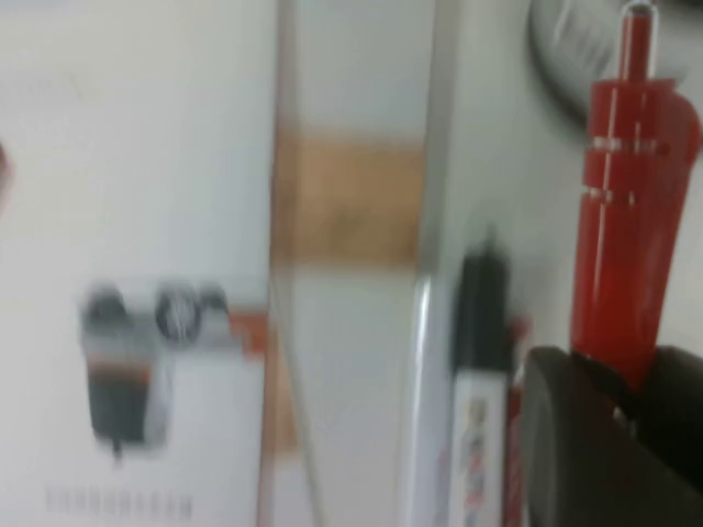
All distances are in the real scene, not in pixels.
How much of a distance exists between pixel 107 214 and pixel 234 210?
0.058 meters

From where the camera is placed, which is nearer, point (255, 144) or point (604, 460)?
point (604, 460)

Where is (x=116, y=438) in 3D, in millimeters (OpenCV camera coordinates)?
(-87, 65, 259)

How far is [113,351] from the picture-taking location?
26.8cm

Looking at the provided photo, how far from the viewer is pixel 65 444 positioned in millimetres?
264

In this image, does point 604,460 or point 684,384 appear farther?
point 684,384

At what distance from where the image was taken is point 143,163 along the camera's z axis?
0.937 ft

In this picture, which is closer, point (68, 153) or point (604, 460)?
point (604, 460)

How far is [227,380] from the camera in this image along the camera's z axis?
0.832 ft

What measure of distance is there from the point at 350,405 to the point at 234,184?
102mm

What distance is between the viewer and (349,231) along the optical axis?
258 millimetres

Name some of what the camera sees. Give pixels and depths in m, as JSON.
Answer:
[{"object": "red pen", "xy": [628, 219], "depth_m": 0.109}]

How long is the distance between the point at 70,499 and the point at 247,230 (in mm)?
124

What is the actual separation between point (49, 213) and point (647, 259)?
25.2 cm

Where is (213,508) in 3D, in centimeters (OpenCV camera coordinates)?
(-4.7, 8.7, 24.4)

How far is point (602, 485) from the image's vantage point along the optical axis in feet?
0.225

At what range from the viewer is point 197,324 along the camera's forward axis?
0.860ft

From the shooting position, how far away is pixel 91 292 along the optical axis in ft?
0.906
